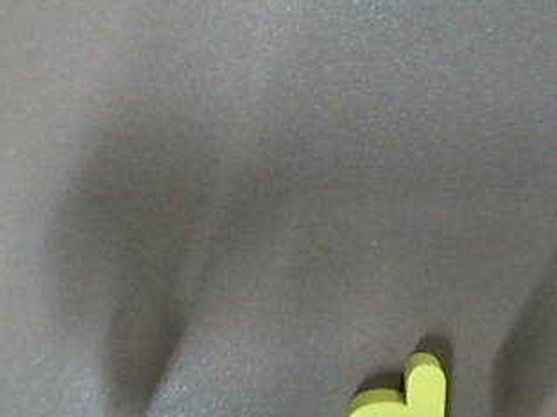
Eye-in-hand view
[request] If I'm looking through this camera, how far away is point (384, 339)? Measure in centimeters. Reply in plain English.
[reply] The image puts point (384, 339) at a depth of 15.9 cm.
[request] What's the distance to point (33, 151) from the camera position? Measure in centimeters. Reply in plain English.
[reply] The distance between the lens and point (33, 151) is 15.9 cm.
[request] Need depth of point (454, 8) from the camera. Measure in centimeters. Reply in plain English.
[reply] From the lens, point (454, 8) is about 14.5 cm away.
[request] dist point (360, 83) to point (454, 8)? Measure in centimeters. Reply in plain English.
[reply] The vector from point (360, 83) to point (454, 8) has a length of 2.5 cm.
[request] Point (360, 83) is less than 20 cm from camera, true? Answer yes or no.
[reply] Yes.
